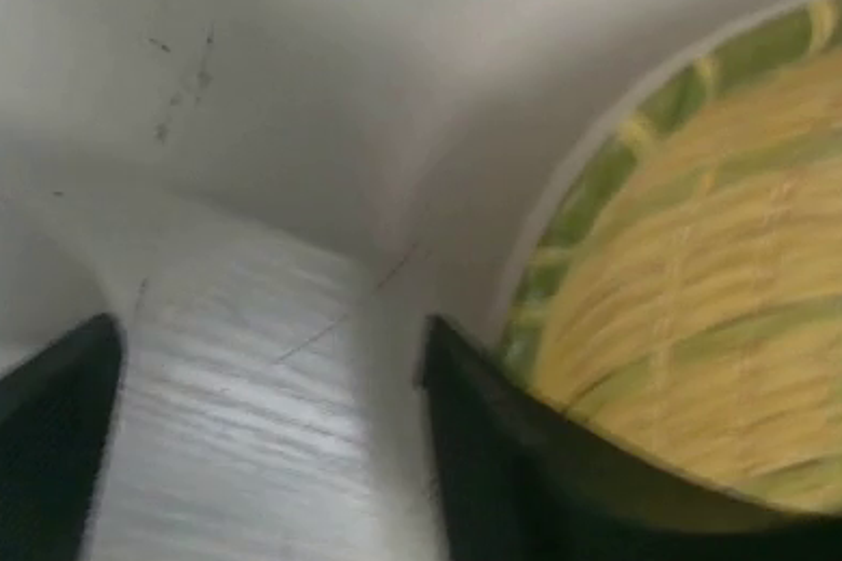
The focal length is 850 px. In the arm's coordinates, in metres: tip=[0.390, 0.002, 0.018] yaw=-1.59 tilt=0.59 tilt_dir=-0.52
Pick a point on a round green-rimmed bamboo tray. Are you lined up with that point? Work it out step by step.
Round green-rimmed bamboo tray: pixel (739, 268)
Where the gripper would land: (254, 310)
Offset right in the image ≈ 0.101 m
Offset up in the image ≈ 0.000 m
Image right, in the arm's axes = (cos(yaw), sin(yaw)) = (cos(-1.59), sin(-1.59)) = (-0.019, -1.000)
Image up, in the arm's axes = (-sin(yaw), cos(yaw)) = (1.000, -0.019)
Move = offset right × image right + offset up × image up = 0.101 × (-0.019, -1.000) + 0.000 × (1.000, -0.019) = (-0.002, -0.101) m
Goal = tip + move = (0.390, 0.002) + (-0.002, -0.101) = (0.388, -0.099) m
Length of the move = √((-0.002)² + (-0.101)²) = 0.101 m
Lined up (within 0.02 m)? 0.101 ≥ 0.02, so no
